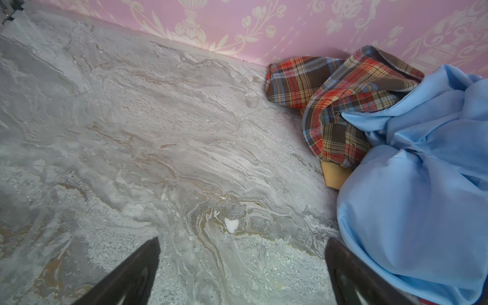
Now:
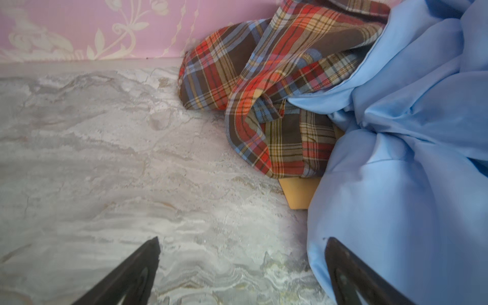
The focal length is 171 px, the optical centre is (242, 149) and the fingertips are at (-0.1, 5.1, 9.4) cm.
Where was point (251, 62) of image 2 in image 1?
[328, 82]
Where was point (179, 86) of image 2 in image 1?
[267, 84]
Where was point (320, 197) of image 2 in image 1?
[354, 176]
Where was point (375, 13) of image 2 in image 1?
[414, 75]
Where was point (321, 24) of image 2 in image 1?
[378, 72]
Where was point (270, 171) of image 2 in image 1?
[321, 154]
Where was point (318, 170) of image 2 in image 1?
[353, 164]
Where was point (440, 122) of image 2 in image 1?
[444, 149]
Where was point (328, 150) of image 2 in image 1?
[361, 154]
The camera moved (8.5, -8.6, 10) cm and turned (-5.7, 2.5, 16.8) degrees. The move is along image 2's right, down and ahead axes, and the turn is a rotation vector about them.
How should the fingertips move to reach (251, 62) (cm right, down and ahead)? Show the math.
Match in image 1: (328, 82)
Lens distortion: small
With the camera's turn undone = (328, 82) rotated by (5.7, -2.5, -16.8) degrees = (297, 41)
Shift in x = 297 - 251 = 46 px
Pixels from centre = 297 - 242 = 55 px
Depth = (focal length * move right - pixels from centre * move ahead) / shift = (171 * 8.5 - 55 * 10) / 46 = (1453.5 - 550) / 46 = 903.5 / 46 = 19.6 cm
Right of the camera ≈ 1.0 cm
Down from the camera ≈ -9.3 cm
From the fingertips = (right, down, depth) - fingertips = (1.0, -9.3, 19.6) - (-0.1, 5.1, 9.4) = (1.1, -14.4, 10.2) cm
Between the fingers? no
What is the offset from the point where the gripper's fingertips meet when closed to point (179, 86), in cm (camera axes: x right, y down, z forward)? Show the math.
Match in image 1: (267, 84)
Lens distortion: small
With the camera's turn undone = (267, 84) rotated by (5.7, -2.5, -16.8) degrees = (237, 61)
Shift in x = 237 - 179 = 58 px
Pixels from centre = 237 - 242 = -5 px
Depth = (focal length * move right - pixels from centre * move ahead) / shift = (171 * 8.5 - (-5) * 10) / 58 = (1453.5 - (-50)) / 58 = 1503.5 / 58 = 25.9 cm
Right of the camera ≈ -9.5 cm
Down from the camera ≈ -8.9 cm
From the fingertips = (right, down, depth) - fingertips = (-9.5, -8.9, 25.9) - (-0.1, 5.1, 9.4) = (-9.4, -14.0, 16.5) cm
Between the fingers? no
